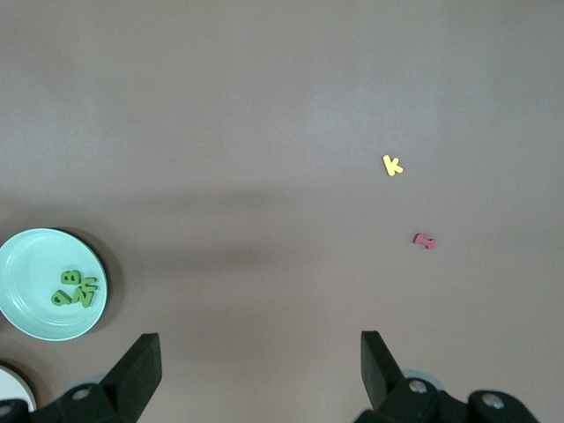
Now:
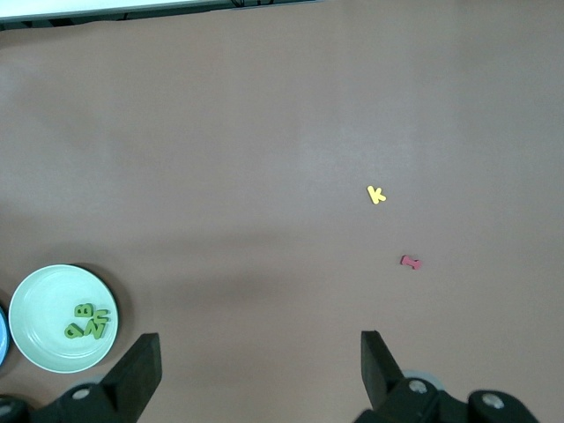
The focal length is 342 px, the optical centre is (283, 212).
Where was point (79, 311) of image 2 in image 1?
[66, 278]
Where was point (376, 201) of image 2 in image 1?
[392, 172]
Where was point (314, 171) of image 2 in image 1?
[324, 136]
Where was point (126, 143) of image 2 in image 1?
[114, 95]
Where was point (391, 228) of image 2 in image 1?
[406, 203]
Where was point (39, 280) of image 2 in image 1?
[21, 244]
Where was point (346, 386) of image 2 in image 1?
[346, 366]
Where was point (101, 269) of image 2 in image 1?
[88, 233]
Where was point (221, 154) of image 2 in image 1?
[221, 112]
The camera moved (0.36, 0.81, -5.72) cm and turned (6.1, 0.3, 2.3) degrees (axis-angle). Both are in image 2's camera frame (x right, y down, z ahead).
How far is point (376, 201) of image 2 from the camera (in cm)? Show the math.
Same point in image 1: (392, 172)
Lens distortion: small
With the camera's turn undone = (392, 172) rotated by (-6.1, -0.3, -2.3) degrees = (388, 204)
Parallax in x = 388 - 376 = 12 px
Pixels from centre = 388 - 283 = 105 px
Depth = (focal length * move right - pixels from centre * move ahead) / parallax = (342 * 0.36 - 105 * (-5.72)) / 12 = (123.12 - (-600.6)) / 12 = 723.72 / 12 = 60.3 cm
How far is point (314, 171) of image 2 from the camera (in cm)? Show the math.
Same point in image 1: (324, 136)
Lens distortion: small
With the camera's turn undone = (324, 136) rotated by (-6.1, -0.3, -2.3) degrees = (319, 172)
Parallax in x = 319 - 314 = 5 px, too small to triangulate
Estimated depth ~ 60.5 cm
